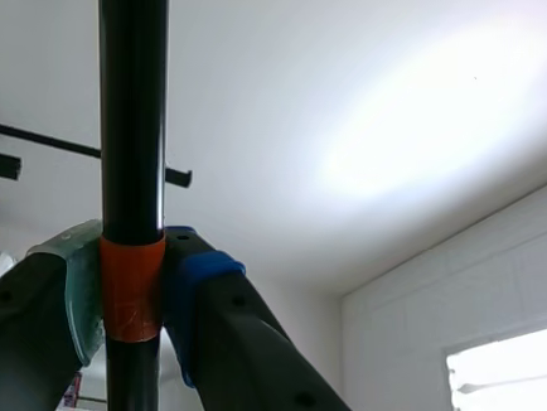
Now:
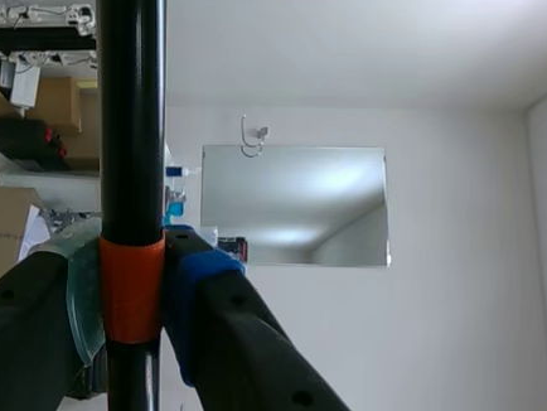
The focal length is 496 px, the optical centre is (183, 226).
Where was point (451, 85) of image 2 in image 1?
[286, 265]
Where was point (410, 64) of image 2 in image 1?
[254, 242]
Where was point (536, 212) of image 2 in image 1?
[344, 390]
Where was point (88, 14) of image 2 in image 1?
out of view
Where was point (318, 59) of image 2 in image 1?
hidden
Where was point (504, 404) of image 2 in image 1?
out of view
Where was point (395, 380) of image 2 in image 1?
out of view
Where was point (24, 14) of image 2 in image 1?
out of view
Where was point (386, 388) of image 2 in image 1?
out of view
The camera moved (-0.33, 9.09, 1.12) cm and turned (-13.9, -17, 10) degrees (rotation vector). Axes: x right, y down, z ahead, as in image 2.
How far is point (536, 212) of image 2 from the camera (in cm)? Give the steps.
Match in image 1: (344, 390)
Lens distortion: too large to triangulate
Depth ~ 205.5 cm
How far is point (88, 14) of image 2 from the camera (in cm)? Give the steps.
Match in image 1: out of view, so can't triangulate
Depth ~ 149.8 cm
